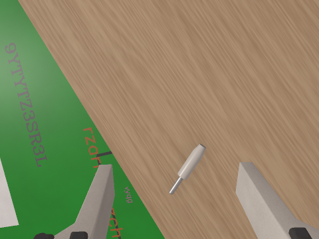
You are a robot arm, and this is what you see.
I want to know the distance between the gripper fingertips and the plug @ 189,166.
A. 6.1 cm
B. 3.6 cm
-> B
